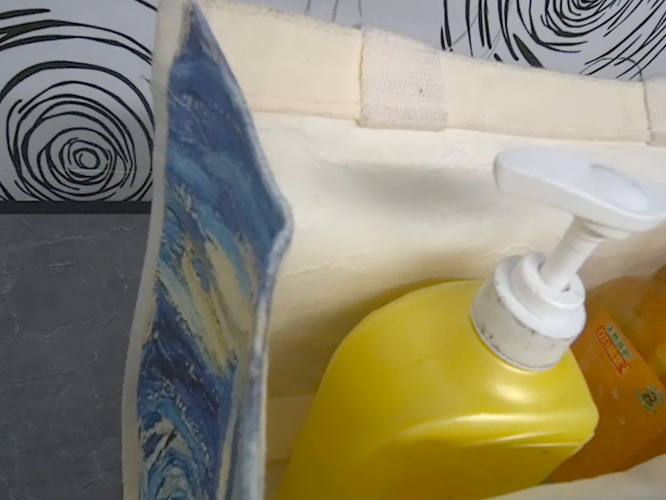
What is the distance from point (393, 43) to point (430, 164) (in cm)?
4.4

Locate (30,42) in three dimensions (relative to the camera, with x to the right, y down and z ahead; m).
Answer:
(-0.222, -0.143, 0.440)

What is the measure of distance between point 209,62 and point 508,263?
0.111 metres

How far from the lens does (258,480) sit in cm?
8.8

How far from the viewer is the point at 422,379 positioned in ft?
0.631

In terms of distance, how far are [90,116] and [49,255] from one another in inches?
4.60

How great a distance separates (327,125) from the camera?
19.4 cm

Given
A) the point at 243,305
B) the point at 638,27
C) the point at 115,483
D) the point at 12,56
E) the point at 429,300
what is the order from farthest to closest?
the point at 638,27 → the point at 12,56 → the point at 115,483 → the point at 429,300 → the point at 243,305

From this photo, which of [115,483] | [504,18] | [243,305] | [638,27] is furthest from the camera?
[638,27]

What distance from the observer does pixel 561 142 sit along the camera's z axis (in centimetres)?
23.6

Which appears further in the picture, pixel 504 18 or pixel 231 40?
pixel 504 18

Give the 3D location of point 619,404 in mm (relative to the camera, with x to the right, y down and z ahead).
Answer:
(154, 78, 281)

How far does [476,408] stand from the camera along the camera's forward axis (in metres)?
0.181

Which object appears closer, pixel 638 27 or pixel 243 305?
pixel 243 305

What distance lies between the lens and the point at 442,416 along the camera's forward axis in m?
0.182

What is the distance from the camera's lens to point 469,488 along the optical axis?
0.198m

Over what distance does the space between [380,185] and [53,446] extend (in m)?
0.272

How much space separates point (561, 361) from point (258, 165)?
0.137 metres

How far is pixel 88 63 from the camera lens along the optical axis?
0.461 m

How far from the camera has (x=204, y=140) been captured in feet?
0.430

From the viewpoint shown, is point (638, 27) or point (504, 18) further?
point (638, 27)

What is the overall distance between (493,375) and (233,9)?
0.136 m

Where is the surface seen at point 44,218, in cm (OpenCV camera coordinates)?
(-23.2, -2.2, 47.1)
